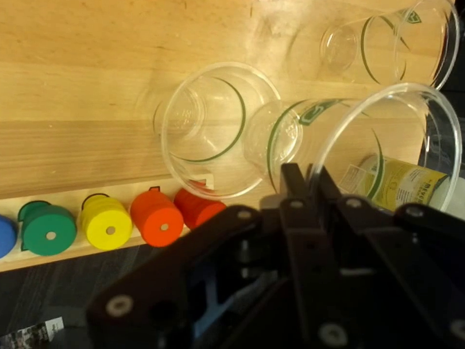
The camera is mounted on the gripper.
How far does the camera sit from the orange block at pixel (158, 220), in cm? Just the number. 29.4
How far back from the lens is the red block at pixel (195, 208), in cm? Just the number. 31.0
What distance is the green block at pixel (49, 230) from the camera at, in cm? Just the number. 27.1
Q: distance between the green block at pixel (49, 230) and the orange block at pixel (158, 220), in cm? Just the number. 8.1
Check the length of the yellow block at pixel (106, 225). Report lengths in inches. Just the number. 2.0
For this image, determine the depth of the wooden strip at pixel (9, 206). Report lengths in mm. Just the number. 271
